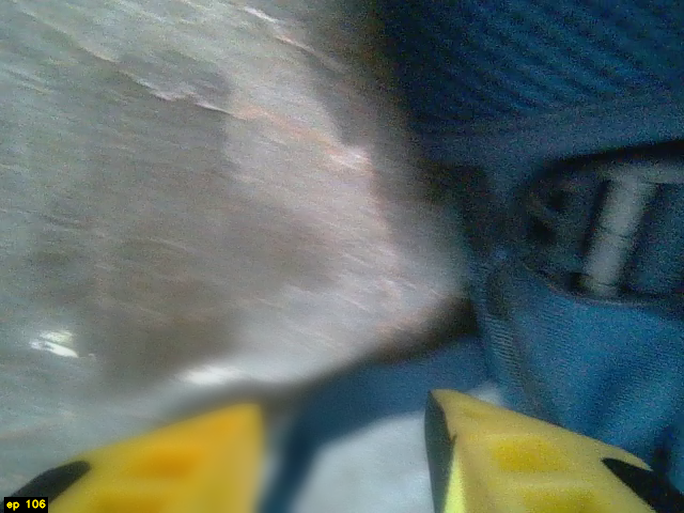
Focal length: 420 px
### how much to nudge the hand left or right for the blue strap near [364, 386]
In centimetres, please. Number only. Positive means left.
-0.6

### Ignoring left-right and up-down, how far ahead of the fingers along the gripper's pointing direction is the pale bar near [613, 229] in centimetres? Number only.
1.2

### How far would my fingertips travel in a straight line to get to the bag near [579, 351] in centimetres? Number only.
6.7

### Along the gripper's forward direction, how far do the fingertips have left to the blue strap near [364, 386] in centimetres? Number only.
2.7

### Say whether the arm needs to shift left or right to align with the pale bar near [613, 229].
right

